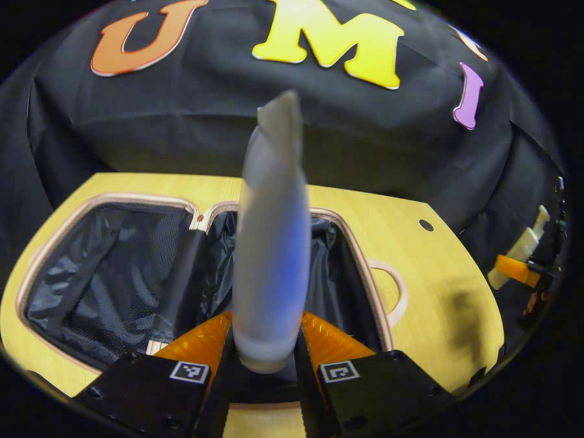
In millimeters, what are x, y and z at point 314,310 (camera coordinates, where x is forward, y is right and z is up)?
(243, 32, -133)

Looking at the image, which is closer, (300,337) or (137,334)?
(300,337)

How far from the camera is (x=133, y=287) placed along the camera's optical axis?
6.50 inches

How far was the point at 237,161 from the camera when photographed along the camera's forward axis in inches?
18.27

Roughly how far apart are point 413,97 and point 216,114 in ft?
1.643

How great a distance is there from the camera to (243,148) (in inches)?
17.42

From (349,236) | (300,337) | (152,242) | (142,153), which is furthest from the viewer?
(142,153)

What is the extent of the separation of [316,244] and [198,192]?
28.4 centimetres

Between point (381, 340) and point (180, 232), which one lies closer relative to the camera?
point (381, 340)

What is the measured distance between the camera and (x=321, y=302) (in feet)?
0.836

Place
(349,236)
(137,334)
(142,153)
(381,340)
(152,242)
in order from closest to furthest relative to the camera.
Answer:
(137,334) → (381,340) → (152,242) → (349,236) → (142,153)

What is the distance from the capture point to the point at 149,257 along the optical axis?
0.204m

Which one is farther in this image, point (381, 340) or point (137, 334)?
point (381, 340)

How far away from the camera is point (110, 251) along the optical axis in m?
0.190

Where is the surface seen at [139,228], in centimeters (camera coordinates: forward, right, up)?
(23.4, -21.6, -1.4)

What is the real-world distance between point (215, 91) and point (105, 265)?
418 mm

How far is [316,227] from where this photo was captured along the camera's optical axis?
34.1cm

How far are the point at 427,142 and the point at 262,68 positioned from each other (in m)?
0.500

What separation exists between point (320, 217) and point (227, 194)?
0.726 ft

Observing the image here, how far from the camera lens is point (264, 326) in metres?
0.091

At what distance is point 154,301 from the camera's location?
0.161 m

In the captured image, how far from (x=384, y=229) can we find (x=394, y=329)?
0.885ft

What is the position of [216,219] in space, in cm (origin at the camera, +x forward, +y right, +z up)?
(28.8, -11.0, 0.0)
